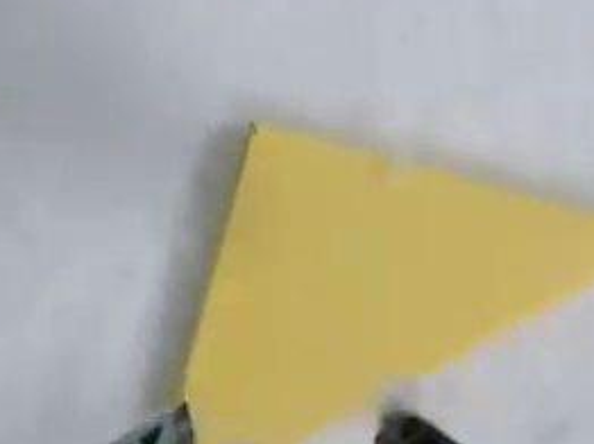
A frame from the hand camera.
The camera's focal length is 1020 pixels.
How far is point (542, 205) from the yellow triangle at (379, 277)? 3.0 centimeters
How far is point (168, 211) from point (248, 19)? 3.5 centimeters
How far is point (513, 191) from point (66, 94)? 7.7 centimeters
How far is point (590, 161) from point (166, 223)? 7.2 centimeters
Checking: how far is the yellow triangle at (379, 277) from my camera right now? 17.4 centimeters
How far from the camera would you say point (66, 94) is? 17.1 centimeters
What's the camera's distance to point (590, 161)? 17.4 centimeters
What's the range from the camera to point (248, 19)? 17.0 centimeters
